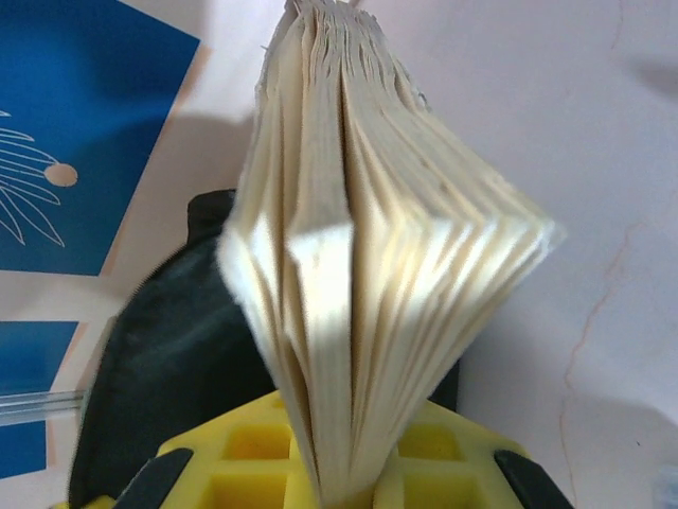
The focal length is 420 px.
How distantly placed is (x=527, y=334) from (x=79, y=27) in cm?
49.4

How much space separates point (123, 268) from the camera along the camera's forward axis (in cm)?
67.6

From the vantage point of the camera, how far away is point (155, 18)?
42.7 centimetres

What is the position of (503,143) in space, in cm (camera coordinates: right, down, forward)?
(13.1, -8.5, 32.1)

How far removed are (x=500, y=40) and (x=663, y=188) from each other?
0.171m

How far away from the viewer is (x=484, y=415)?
1.011ft

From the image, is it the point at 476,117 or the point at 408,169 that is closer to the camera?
the point at 408,169

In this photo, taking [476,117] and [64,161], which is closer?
[476,117]

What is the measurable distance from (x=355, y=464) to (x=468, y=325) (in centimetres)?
2.8

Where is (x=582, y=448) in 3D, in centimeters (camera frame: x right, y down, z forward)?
(15.6, 12.3, 26.0)

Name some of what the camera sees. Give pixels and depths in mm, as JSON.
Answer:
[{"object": "dark navy book", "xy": [372, 244], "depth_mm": 58}]

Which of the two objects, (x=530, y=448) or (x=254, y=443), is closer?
(x=254, y=443)

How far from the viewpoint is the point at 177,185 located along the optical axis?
0.592 meters

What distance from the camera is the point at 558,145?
290 mm

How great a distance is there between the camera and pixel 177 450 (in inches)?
2.51

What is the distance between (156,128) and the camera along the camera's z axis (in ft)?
1.695

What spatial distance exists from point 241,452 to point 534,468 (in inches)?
1.89

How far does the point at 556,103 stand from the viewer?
0.968ft
